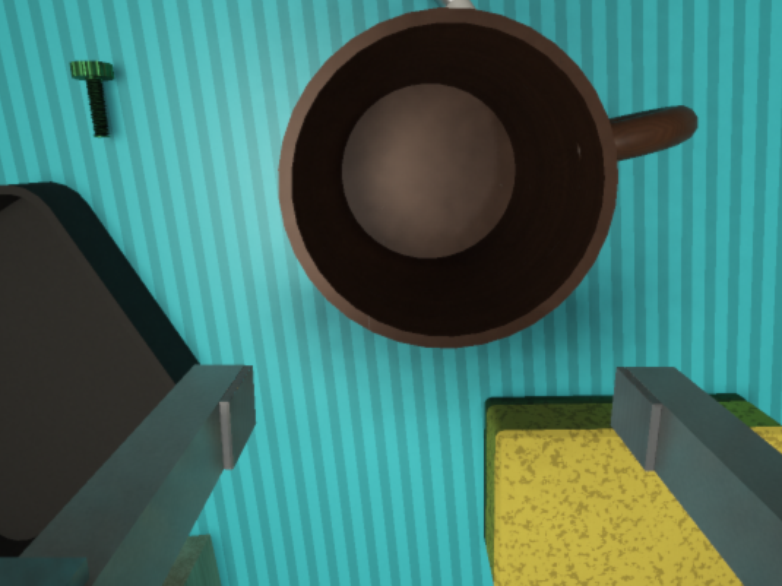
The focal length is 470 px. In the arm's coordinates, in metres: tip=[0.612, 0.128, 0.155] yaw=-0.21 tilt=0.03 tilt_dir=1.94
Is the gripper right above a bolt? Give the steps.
Bolt: pixel (95, 89)
Spot straight below the gripper: (422, 302)
Error right in the picture ~ -0.129 m
Error up in the picture ~ 0.087 m
Picture right, in the arm's axes = (cos(yaw), sin(yaw)) = (cos(-0.21), sin(-0.21)) = (0.978, -0.208)
Picture up, in the arm's axes = (-sin(yaw), cos(yaw)) = (0.208, 0.978)
Move = error right * picture right + error up * picture up = -0.129 * (0.978, -0.208) + 0.087 * (0.208, 0.978) = (-0.108, 0.112) m
Target = tip + move = (0.612, 0.128) + (-0.108, 0.112) = (0.504, 0.240) m
Distance to move = sqrt((-0.108)**2 + 0.112**2) = 0.156 m
Lined up (within 0.02 m)? 0.156 >= 0.02, so no
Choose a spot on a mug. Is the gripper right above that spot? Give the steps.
Mug: pixel (455, 176)
Spot straight below the gripper: (422, 302)
Error right in the picture ~ 0.012 m
Error up in the picture ~ 0.055 m
Picture right, in the arm's axes = (cos(yaw), sin(yaw)) = (cos(-0.21), sin(-0.21)) = (0.978, -0.208)
Picture up, in the arm's axes = (-sin(yaw), cos(yaw)) = (0.208, 0.978)
Move = error right * picture right + error up * picture up = 0.012 * (0.978, -0.208) + 0.055 * (0.208, 0.978) = (0.023, 0.051) m
Target = tip + move = (0.612, 0.128) + (0.023, 0.051) = (0.635, 0.179) m
Distance to move = sqrt(0.023**2 + 0.051**2) = 0.056 m
Lined up (within 0.02 m)? 0.056 >= 0.02, so no
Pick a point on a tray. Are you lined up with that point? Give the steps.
Tray: pixel (32, 363)
Spot straight below the gripper: (422, 302)
Error right in the picture ~ -0.173 m
Error up in the picture ~ -0.030 m
Picture right, in the arm's axes = (cos(yaw), sin(yaw)) = (cos(-0.21), sin(-0.21)) = (0.978, -0.208)
Picture up, in the arm's axes = (-sin(yaw), cos(yaw)) = (0.208, 0.978)
Move = error right * picture right + error up * picture up = -0.173 * (0.978, -0.208) + (-0.030) * (0.208, 0.978) = (-0.175, 0.007) m
Target = tip + move = (0.612, 0.128) + (-0.175, 0.007) = (0.437, 0.135) m
Distance to move = sqrt((-0.175)**2 + 0.007**2) = 0.175 m
Lined up (within 0.02 m)? 0.175 >= 0.02, so no
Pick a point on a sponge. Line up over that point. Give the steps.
Sponge: pixel (589, 499)
Spot straight below the gripper: (422, 302)
Error right in the picture ~ 0.066 m
Error up in the picture ~ -0.071 m
Picture right, in the arm's axes = (cos(yaw), sin(yaw)) = (cos(-0.21), sin(-0.21)) = (0.978, -0.208)
Picture up, in the arm's axes = (-sin(yaw), cos(yaw)) = (0.208, 0.978)
Move = error right * picture right + error up * picture up = 0.066 * (0.978, -0.208) + (-0.071) * (0.208, 0.978) = (0.050, -0.083) m
Target = tip + move = (0.612, 0.128) + (0.050, -0.083) = (0.662, 0.045) m
Distance to move = sqrt(0.050**2 + (-0.083)**2) = 0.097 m
Lined up already (within 0.02 m)? 0.097 >= 0.02, so no
